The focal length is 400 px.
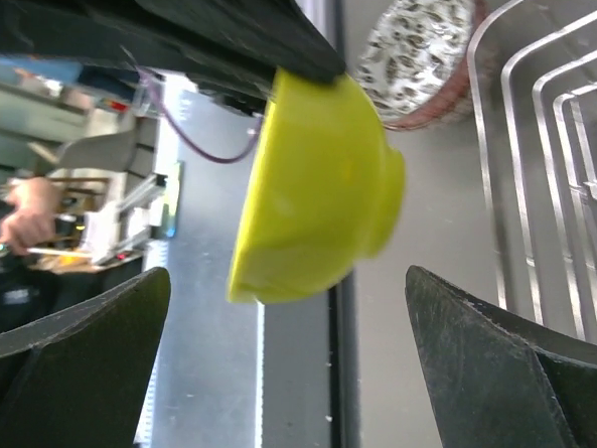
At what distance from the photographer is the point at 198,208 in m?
0.74

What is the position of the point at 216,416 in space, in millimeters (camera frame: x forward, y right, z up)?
(569, -118, -278)

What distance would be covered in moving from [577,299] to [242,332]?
410 millimetres

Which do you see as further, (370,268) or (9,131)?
(9,131)

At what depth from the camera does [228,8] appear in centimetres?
11.4

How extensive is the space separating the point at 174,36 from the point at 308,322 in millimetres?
376

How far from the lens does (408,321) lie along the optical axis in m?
0.35

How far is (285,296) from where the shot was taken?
0.15 metres

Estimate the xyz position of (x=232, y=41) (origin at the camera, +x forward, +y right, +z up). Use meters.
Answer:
(0.119, -0.020, 0.056)

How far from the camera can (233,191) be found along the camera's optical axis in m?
0.64

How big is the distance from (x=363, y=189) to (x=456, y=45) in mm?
252

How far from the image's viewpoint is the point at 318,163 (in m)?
0.12

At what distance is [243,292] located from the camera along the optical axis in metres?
0.14

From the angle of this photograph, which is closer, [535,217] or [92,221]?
[535,217]

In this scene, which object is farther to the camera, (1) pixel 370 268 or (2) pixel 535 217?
(1) pixel 370 268

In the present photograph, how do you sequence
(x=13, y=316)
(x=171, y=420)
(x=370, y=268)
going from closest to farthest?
(x=370, y=268), (x=171, y=420), (x=13, y=316)

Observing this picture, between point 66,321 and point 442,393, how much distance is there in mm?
102

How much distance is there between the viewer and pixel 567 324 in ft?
0.84

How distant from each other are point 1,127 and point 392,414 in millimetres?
5127

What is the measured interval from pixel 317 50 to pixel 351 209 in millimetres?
53

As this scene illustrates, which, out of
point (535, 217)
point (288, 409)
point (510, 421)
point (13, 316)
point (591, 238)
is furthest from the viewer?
point (13, 316)

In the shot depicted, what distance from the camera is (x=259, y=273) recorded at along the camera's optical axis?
0.439 feet

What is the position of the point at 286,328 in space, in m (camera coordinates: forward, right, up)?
(0.478, -0.015, -0.127)
